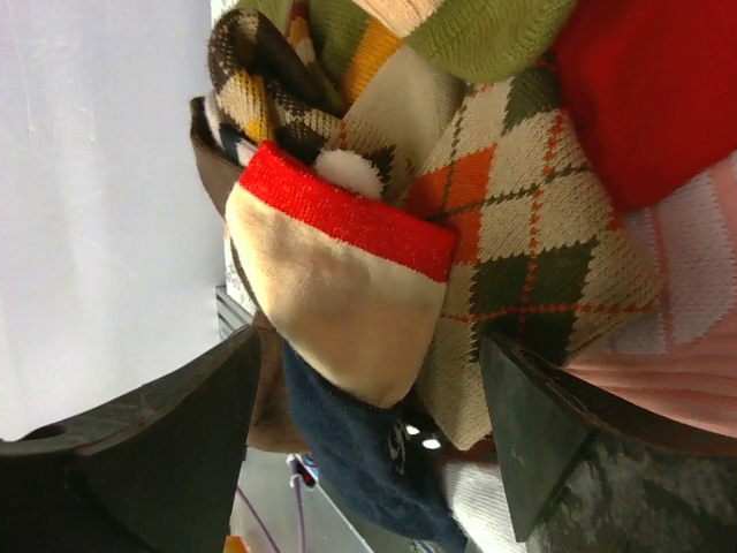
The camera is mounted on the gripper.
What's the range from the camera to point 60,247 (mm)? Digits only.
647
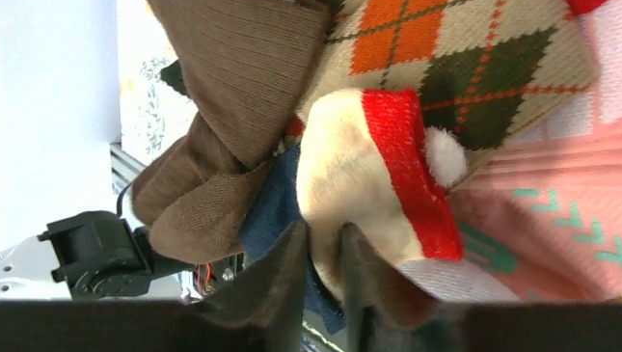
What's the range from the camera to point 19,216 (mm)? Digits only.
656
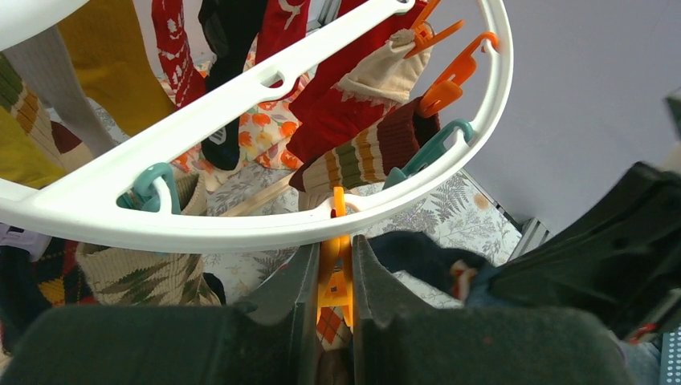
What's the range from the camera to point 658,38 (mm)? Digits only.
516
